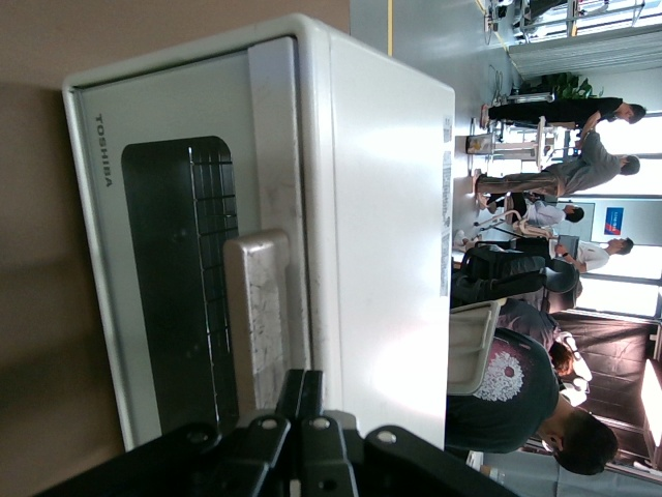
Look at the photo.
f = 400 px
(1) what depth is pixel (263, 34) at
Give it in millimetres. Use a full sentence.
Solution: From the lens, pixel (263, 34) is about 152 millimetres away.
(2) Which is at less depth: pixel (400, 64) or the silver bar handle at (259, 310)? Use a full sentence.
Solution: Weighing pixel (400, 64) against the silver bar handle at (259, 310) for camera distance, the nearer is the silver bar handle at (259, 310).
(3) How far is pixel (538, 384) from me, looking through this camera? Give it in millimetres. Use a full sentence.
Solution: Pixel (538, 384) is at a depth of 1450 millimetres.
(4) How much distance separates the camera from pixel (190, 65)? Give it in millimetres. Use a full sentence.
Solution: From the viewpoint of this photo, pixel (190, 65) is 178 millimetres away.
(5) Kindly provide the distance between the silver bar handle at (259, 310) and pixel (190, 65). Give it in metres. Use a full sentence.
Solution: The real-world distance between the silver bar handle at (259, 310) and pixel (190, 65) is approximately 0.114 metres.
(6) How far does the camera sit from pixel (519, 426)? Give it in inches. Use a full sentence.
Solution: The estimated depth of pixel (519, 426) from the camera is 55.0 inches.
